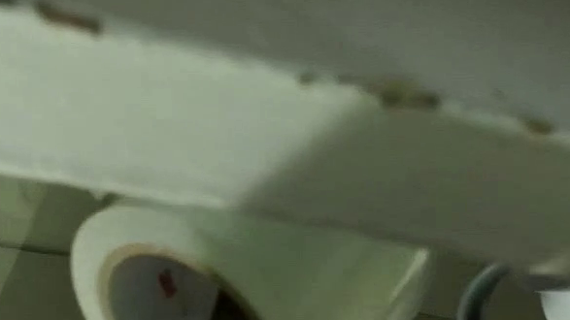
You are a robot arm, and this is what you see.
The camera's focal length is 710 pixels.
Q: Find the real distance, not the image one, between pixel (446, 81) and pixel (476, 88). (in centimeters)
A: 0.4 cm
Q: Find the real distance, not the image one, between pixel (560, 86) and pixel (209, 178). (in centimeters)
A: 5.0 cm
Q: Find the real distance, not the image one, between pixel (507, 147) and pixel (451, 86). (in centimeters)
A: 1.0 cm
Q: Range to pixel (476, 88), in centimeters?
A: I'd say 8.6 cm.
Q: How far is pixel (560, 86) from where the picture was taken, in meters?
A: It's roughly 0.096 m from the lens.
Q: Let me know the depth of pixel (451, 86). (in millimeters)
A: 84 mm.
